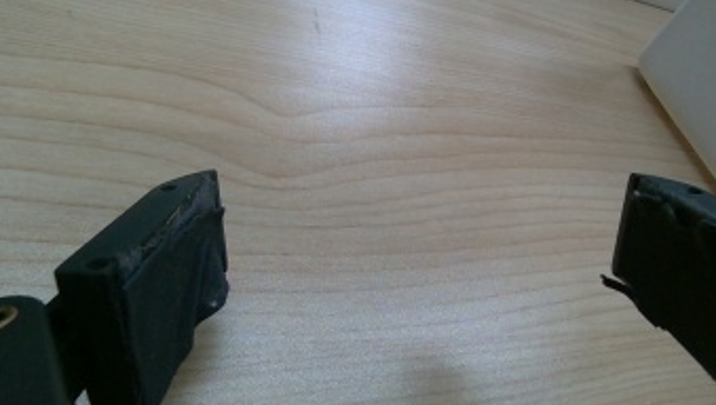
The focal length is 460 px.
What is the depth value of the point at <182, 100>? 16.2 centimeters
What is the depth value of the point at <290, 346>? 12.6 centimeters
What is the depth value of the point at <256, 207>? 14.7 centimeters
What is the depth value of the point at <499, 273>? 16.0 centimeters
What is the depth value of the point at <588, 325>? 15.7 centimeters
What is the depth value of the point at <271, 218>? 14.6 centimeters
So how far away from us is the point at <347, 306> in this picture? 13.7 centimeters
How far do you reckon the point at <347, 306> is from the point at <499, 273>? 5.8 centimeters
